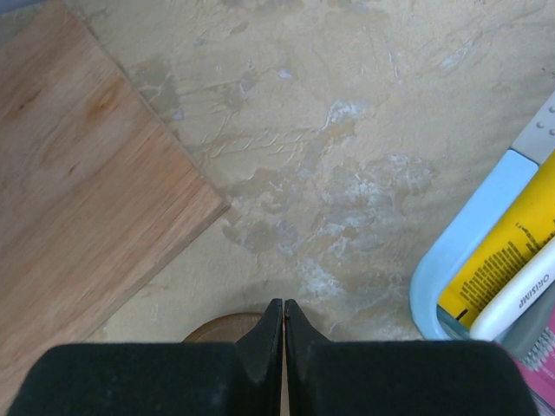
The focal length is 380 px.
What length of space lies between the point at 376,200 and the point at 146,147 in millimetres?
146

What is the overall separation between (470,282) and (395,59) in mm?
136

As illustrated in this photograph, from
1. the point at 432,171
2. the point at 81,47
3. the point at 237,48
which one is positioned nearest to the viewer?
the point at 432,171

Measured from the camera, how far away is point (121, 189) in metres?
0.24

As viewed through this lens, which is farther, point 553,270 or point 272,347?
point 553,270

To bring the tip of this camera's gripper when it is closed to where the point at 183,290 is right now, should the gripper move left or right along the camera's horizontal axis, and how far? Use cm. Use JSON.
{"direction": "left", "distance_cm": 5.9}

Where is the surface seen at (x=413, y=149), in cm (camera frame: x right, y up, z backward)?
(7.6, 3.3, -20.8)

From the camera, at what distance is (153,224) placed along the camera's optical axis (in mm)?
230

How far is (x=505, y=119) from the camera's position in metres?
0.20

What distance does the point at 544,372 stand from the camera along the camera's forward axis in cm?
16.3

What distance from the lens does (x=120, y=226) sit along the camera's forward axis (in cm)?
23.6

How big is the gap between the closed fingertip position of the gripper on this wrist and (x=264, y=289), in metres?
0.07

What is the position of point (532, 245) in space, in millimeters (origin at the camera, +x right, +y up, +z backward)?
(112, -17, -160)

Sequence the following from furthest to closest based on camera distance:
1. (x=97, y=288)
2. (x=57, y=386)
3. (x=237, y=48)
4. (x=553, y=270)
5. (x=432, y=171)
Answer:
1. (x=237, y=48)
2. (x=97, y=288)
3. (x=432, y=171)
4. (x=553, y=270)
5. (x=57, y=386)

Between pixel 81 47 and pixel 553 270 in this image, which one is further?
pixel 81 47

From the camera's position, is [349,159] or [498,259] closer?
[498,259]

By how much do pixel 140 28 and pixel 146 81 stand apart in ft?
0.15

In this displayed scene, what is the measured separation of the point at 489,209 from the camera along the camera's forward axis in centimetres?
11.5

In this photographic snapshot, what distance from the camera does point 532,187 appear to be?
160 mm

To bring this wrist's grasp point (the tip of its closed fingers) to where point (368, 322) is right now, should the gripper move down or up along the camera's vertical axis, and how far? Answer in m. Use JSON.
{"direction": "down", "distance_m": 0.023}

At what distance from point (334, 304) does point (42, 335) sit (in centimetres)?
18.2

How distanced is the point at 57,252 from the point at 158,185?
81 mm

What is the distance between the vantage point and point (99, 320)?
0.764 feet

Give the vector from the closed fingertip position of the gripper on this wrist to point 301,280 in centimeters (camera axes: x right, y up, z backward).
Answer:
(1.1, -0.3, -6.5)

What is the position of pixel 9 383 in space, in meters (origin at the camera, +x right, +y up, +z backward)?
(-0.167, -0.109, -0.236)

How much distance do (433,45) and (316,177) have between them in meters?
0.10

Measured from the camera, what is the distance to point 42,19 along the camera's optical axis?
0.29 meters
